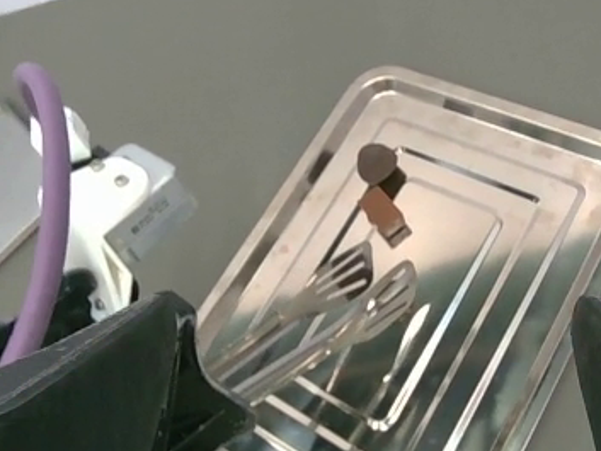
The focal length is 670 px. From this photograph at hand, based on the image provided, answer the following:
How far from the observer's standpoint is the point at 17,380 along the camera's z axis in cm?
10.0

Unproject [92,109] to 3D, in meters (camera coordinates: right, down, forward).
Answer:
(-0.202, -0.114, 0.686)

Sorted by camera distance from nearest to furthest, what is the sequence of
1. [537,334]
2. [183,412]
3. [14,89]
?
[183,412] → [537,334] → [14,89]

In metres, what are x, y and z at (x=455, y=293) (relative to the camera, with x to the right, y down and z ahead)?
(0.110, 0.048, 0.463)

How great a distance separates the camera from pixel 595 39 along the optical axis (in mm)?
514

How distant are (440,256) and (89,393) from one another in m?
0.393

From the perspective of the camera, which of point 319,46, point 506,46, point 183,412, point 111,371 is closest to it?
point 111,371

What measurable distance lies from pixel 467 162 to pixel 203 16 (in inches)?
13.26

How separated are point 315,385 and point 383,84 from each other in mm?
257

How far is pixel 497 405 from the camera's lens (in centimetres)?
41.9

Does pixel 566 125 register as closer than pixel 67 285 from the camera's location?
No

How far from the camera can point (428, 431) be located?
42.9 centimetres

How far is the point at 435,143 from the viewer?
52.4 cm

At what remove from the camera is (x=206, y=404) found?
1.127ft

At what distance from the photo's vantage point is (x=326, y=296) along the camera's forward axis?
0.465 meters

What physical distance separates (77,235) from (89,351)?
0.568ft

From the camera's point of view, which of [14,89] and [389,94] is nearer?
[389,94]

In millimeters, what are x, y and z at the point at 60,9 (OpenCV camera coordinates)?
(-267, -243, 782)

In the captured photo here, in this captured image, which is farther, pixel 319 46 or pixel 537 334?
pixel 319 46

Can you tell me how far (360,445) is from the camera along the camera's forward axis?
44.2 centimetres

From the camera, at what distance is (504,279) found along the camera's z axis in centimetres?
45.4

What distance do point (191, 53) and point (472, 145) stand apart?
1.016 feet

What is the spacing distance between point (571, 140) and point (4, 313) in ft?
1.615
